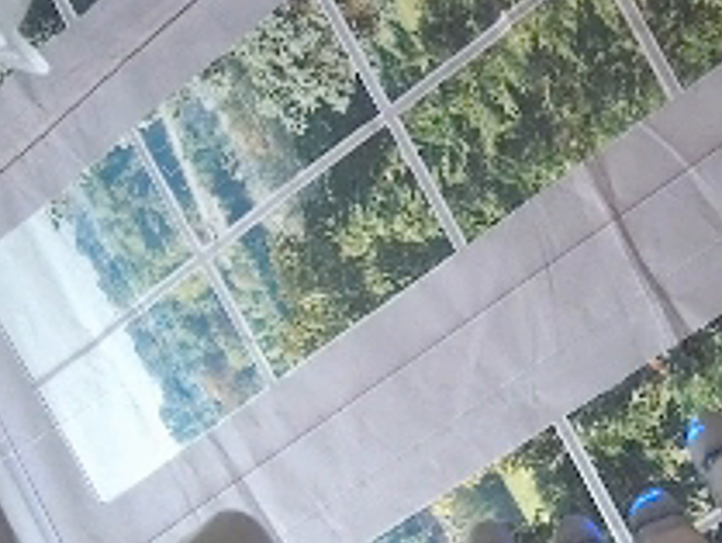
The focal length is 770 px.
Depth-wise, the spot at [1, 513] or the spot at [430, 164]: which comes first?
the spot at [430, 164]
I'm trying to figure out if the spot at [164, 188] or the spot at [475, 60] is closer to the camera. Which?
The spot at [475, 60].
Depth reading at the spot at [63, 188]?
I'd estimate 768 mm.
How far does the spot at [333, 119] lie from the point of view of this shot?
It's about 674 mm away.
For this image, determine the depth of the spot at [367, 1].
It's roughly 666 mm from the lens.
